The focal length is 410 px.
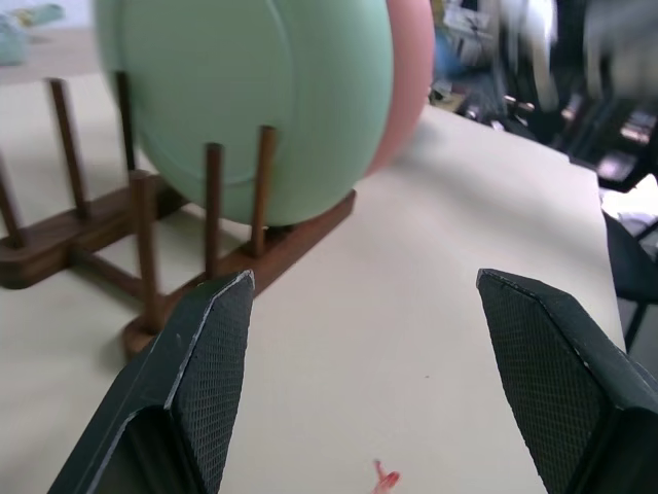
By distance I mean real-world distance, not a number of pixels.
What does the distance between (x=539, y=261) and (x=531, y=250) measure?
1.5cm

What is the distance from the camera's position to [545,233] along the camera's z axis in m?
0.38

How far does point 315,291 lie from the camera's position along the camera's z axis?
0.822 feet

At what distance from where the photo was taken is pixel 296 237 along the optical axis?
0.863ft

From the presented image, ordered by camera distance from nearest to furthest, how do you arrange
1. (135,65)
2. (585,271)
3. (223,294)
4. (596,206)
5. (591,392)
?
(591,392) → (223,294) → (135,65) → (585,271) → (596,206)

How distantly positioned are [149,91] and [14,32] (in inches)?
15.17

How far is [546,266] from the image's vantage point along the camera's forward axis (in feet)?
1.09

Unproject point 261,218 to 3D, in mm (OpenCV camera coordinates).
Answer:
(-38, -17, 222)

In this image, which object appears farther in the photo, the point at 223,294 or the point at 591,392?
the point at 223,294

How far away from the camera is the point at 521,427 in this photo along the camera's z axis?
0.08 meters

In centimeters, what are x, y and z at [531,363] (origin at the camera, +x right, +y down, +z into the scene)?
(3.8, 2.2, 7.8)

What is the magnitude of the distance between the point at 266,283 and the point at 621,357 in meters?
0.20

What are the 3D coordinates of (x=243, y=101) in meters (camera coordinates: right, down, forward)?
(-0.044, -0.075, 0.204)

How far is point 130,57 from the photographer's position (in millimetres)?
222

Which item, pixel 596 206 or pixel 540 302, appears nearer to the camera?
pixel 540 302

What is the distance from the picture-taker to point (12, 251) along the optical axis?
0.663ft

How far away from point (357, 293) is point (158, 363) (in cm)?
19.8

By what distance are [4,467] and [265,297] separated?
133mm

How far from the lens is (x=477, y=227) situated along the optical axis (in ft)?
1.18

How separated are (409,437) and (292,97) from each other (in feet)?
0.55

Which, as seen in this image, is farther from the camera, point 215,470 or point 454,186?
point 454,186

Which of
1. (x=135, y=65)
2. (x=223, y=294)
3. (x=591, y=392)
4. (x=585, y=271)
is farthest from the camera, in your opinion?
(x=585, y=271)

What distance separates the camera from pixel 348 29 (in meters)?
0.17
